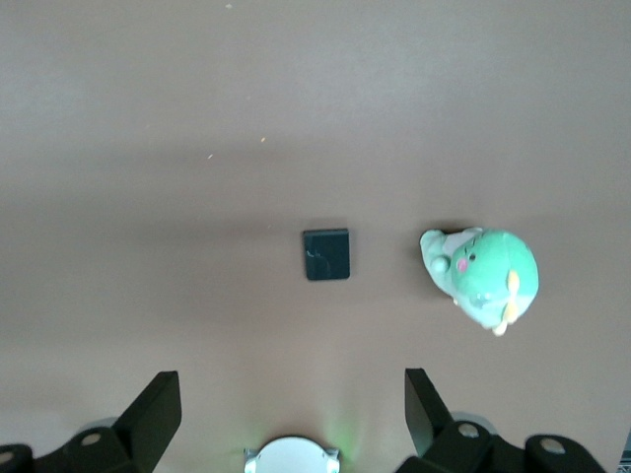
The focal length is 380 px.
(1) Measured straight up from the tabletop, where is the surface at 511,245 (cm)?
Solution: 15.5 centimetres
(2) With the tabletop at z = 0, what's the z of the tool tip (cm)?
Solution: 44.0 centimetres
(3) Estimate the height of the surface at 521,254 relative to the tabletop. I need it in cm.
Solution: 16.1 centimetres
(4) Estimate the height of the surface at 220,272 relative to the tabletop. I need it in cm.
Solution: 0.0 centimetres
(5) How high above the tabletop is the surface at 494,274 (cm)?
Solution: 16.8 centimetres
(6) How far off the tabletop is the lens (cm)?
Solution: 57.6 centimetres
